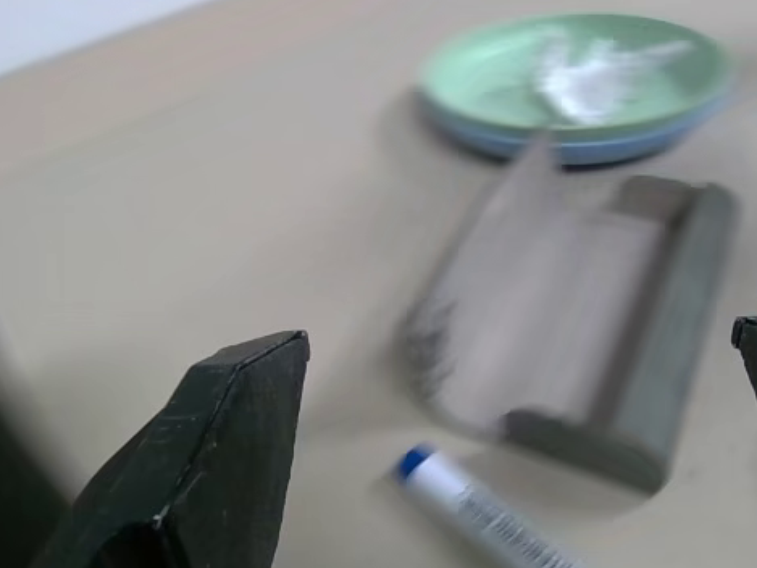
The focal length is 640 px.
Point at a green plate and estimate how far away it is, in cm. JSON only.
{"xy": [478, 78], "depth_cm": 38.6}
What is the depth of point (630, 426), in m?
0.18
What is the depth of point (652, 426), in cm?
18.1
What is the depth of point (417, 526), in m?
0.19
